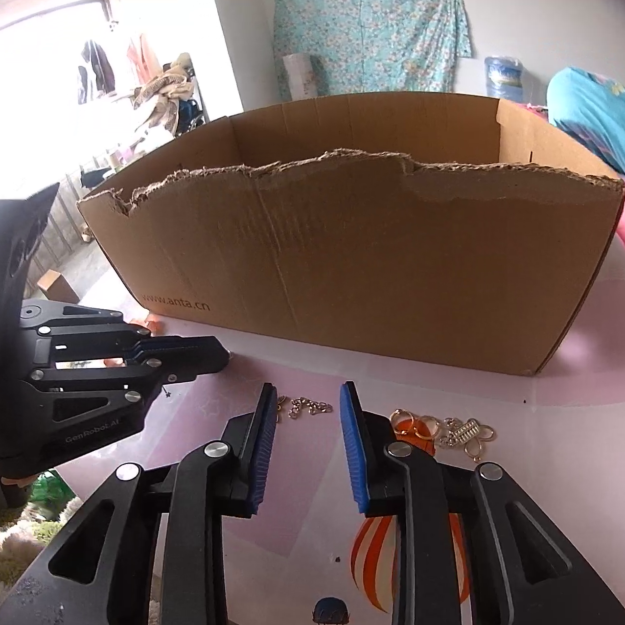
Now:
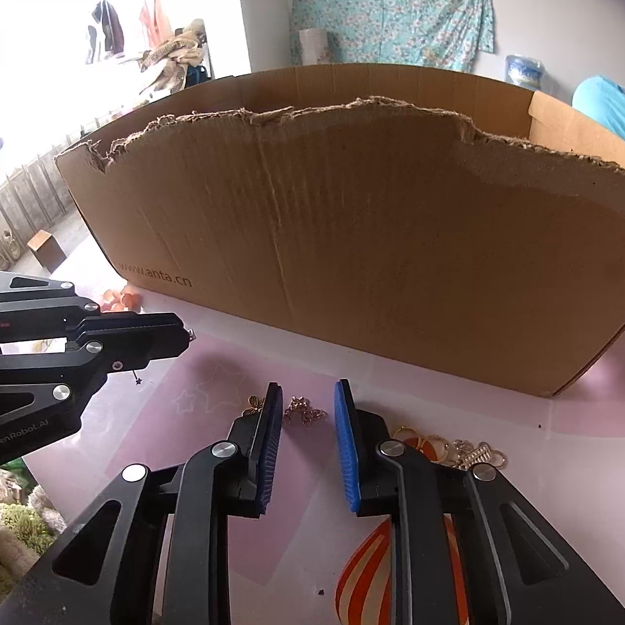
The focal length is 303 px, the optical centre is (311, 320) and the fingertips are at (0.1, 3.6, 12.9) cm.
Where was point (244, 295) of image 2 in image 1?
[256, 314]
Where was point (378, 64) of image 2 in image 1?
[356, 93]
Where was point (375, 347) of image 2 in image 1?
[368, 347]
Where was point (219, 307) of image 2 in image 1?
[236, 326]
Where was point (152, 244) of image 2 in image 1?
[173, 276]
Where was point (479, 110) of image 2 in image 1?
[452, 123]
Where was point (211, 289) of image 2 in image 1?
[227, 311]
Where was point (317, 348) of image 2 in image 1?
[319, 352]
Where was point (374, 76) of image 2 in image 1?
[353, 105]
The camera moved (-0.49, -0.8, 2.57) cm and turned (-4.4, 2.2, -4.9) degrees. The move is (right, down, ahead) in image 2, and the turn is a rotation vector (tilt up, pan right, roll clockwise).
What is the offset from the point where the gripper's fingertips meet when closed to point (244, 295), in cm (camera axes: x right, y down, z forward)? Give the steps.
Match in image 1: (256, 314)
Lens distortion: small
Corrected for the turn = (256, 314) rotated by (4.4, -2.2, 4.9) degrees = (245, 285)
Disparity in y = 285 - 295 = -10 px
Pixels from centre = 285 - 320 = -35 px
Depth = (focal length × move down - pixels from centre × move ahead) / disparity = (303 × (-0.8) - (-35) × 2.57) / (-10) = (-242.4 - (-89.95)) / (-10) = -152.45 / (-10) = 15.2 cm
Right of the camera = (x - centre x) × depth / focal length = (244 - 311) × 15.2 / 303 = -3.4 cm
Down from the camera = (y - centre y) × depth / focal length = (295 - 320) × 15.2 / 303 = -1.3 cm
From the fingertips = (right, down, depth) - fingertips = (-3.4, -1.3, 15.2) - (0.1, 3.6, 12.9) = (-3.5, -4.9, 2.3) cm
Between the fingers? no
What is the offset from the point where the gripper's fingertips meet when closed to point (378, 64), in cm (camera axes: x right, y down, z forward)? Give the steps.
Match in image 1: (356, 93)
Lens distortion: too large to triangulate
Estimated depth ≈ 17.6 cm
Right of the camera ≈ 5.4 cm
Down from the camera ≈ -20.9 cm
From the fingertips = (right, down, depth) - fingertips = (5.4, -20.9, 17.6) - (0.1, 3.6, 12.9) = (5.3, -24.5, 4.7) cm
Between the fingers? no
